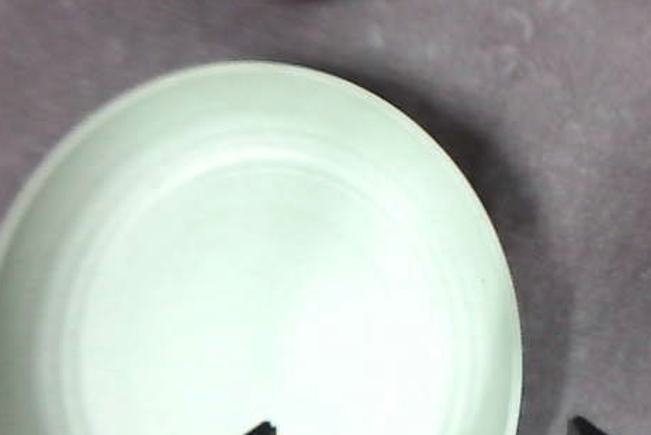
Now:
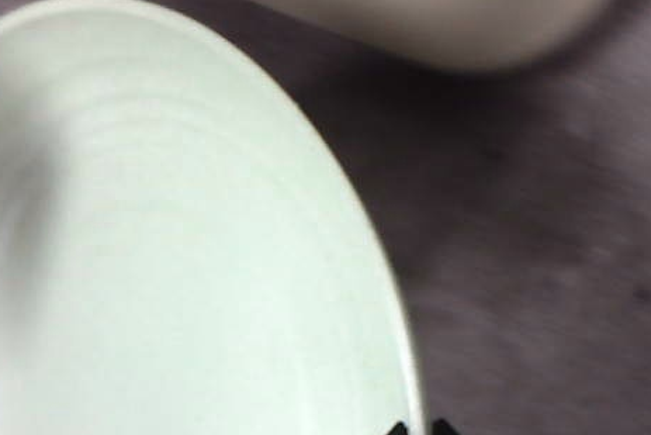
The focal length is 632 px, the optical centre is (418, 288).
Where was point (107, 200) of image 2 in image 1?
out of view
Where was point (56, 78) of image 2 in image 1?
out of view
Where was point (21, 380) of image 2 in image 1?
out of view
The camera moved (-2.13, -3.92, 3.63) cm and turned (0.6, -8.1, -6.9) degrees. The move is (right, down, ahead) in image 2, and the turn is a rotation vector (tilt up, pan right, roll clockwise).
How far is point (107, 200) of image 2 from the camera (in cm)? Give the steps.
In image 1: out of view, so can't triangulate
Depth ~ 16.8 cm
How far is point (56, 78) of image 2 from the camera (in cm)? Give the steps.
In image 1: out of view, so can't triangulate
Depth ~ 15.7 cm
